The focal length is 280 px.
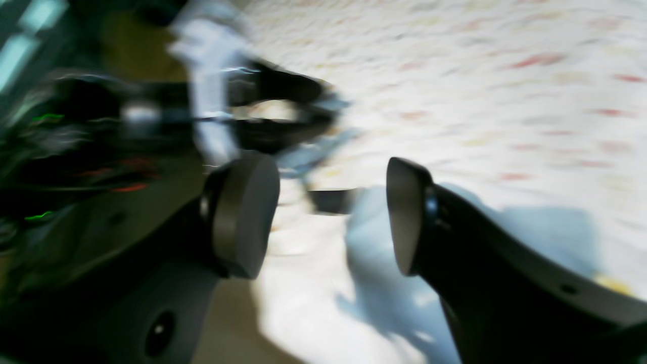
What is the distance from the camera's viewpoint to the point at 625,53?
8.85 inches

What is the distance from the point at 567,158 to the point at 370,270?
180 millimetres

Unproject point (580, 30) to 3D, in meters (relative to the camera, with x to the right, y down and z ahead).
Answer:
(0.233, -0.139, 0.248)

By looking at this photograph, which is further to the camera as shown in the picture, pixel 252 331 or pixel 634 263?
pixel 252 331

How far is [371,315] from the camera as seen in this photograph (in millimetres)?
230

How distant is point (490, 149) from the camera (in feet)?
0.790

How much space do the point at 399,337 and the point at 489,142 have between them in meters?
0.181

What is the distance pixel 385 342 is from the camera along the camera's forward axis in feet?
0.718

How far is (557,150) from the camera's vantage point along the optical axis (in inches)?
8.64

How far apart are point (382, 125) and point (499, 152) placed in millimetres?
114

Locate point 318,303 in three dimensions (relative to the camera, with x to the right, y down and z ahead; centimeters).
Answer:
(-0.6, 11.0, 25.2)

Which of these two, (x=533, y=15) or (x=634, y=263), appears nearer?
(x=634, y=263)

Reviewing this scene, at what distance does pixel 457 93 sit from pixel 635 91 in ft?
0.425

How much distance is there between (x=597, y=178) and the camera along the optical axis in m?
0.201

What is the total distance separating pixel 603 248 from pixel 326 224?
0.211 m

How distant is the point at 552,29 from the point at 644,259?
215 mm

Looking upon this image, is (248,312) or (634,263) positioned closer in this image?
(634,263)

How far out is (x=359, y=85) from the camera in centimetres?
34.1

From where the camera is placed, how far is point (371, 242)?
0.253 m

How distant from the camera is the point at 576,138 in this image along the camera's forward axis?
8.52 inches

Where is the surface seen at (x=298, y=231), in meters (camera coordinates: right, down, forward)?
(-0.027, 0.052, 0.291)
